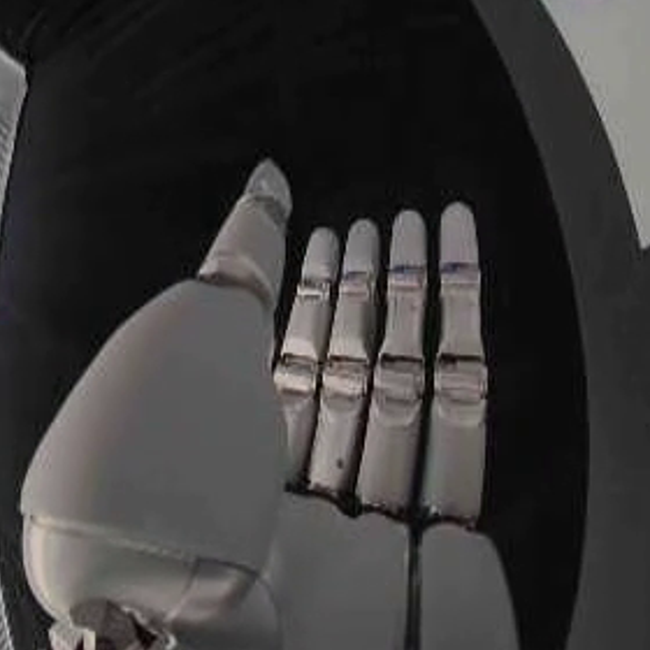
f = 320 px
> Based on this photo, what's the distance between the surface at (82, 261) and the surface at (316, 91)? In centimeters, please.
Approx. 82 cm.
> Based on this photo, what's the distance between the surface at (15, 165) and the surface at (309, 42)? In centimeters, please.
Approx. 147 cm.
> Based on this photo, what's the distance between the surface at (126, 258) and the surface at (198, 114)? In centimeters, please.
Approx. 39 cm.
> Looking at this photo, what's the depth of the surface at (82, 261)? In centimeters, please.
Approx. 79 cm.
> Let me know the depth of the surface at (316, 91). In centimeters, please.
Approx. 66 cm.
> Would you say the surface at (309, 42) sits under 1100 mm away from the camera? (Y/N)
Y.
